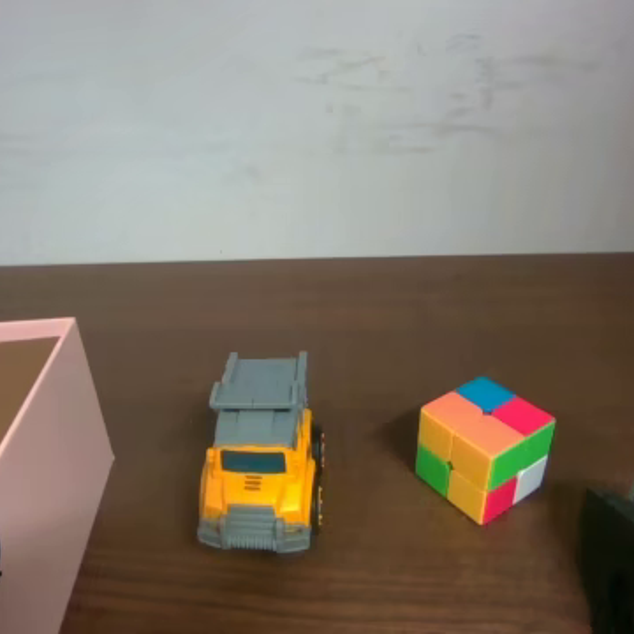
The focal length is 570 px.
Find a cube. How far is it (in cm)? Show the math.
Pixel: (485, 432)
Edges: (421, 413), (539, 483)
Span in the image = sqrt((539 - 421)^2 + (483 - 413)^2) = 137 px
True span: about 7.7 cm
Distance from the camera = focal length * true span / span in the image = 570 * 7.7 / 137 = 32.0 cm
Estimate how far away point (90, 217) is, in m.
0.629
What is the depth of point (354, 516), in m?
0.313
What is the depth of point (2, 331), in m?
0.319
